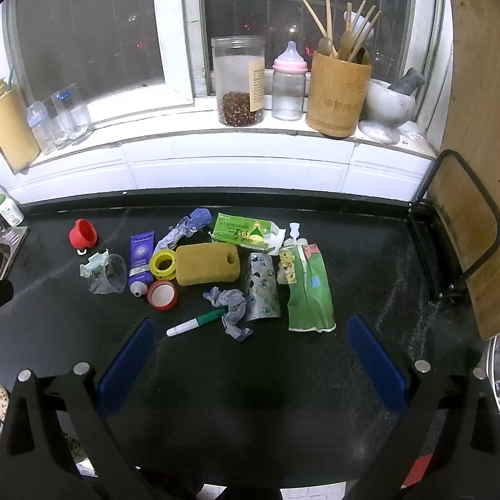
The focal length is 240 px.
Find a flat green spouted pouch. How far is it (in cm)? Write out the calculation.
Location: (308, 292)
Opposite edges: (289, 289), (328, 284)
Apparent span = √((328 − 289)² + (289 − 284)²) = 39 px
Real span ≈ 5.6 cm
Depth = focal length × real span ÷ apparent span = 240 × 5.6 ÷ 39 = 34.5 cm
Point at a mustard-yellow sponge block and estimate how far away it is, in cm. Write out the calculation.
Location: (207, 264)
Opposite edges: (176, 266), (239, 260)
Apparent span = √((239 − 176)² + (266 − 260)²) = 63 px
Real span ≈ 10.4 cm
Depth = focal length × real span ÷ apparent span = 240 × 10.4 ÷ 63 = 39.6 cm
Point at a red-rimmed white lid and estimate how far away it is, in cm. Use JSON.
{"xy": [162, 295], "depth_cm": 37.5}
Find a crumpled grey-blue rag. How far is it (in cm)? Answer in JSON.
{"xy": [234, 310], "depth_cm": 34.7}
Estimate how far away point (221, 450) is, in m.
0.243
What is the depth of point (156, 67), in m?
0.340
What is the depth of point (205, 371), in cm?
31.2
